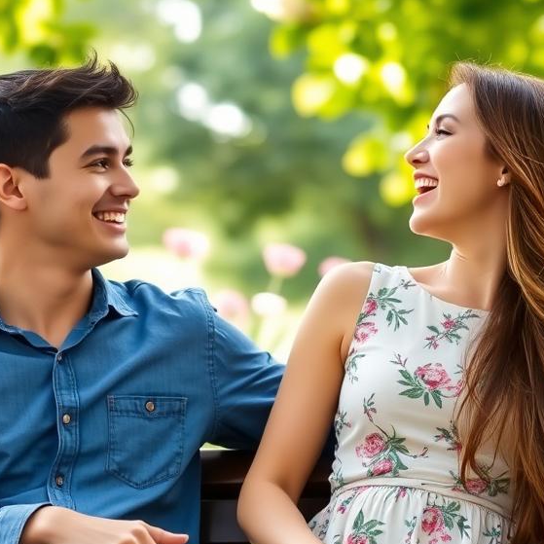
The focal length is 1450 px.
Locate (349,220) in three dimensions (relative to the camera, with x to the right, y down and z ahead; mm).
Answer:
(1100, -729, 20429)

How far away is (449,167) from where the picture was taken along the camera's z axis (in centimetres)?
289

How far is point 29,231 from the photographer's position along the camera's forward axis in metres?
2.94

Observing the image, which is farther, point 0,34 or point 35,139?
point 0,34

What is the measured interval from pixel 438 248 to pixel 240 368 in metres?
15.7

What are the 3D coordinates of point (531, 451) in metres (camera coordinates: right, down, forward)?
(0.48, 0.33, 2.69)

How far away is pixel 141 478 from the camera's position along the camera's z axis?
2.79 m

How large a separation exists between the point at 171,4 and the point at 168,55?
2.53 feet

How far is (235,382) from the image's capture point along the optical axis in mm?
2928

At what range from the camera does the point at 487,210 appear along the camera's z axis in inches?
115

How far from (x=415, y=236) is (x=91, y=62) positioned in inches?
666

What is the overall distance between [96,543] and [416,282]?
92 centimetres

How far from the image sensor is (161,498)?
2.79 meters

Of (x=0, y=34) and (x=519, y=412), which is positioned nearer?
(x=519, y=412)

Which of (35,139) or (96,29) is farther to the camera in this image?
(96,29)

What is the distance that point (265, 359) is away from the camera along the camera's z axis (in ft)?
9.85

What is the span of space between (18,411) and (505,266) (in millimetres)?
1011

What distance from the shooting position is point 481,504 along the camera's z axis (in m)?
2.75

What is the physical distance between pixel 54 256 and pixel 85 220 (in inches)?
4.5

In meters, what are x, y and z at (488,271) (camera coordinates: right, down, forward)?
(0.44, 0.00, 2.97)

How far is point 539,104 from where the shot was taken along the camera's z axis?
9.53 feet
